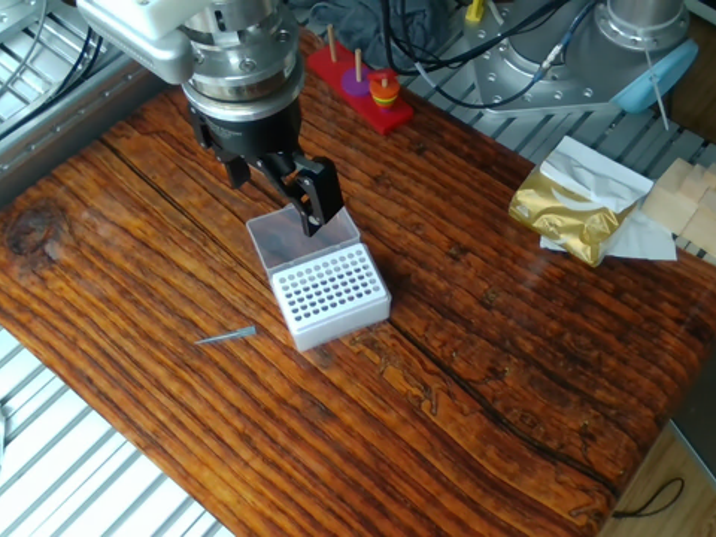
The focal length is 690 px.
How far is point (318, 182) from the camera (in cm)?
54.5
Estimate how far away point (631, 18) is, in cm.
80.4
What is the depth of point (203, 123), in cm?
59.1
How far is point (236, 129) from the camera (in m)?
0.506
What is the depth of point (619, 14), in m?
0.812
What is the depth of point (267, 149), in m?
0.530
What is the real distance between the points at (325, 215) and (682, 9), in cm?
50.6
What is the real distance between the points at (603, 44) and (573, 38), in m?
0.058
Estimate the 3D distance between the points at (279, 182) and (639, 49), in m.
0.503
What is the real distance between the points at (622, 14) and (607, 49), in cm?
5.5
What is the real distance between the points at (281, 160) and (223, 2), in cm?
15.1
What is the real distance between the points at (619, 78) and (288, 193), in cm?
50.9
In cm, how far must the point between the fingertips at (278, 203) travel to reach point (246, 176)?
4.4
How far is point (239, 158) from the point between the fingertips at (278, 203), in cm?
5.4
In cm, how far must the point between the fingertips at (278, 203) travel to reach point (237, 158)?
5.5
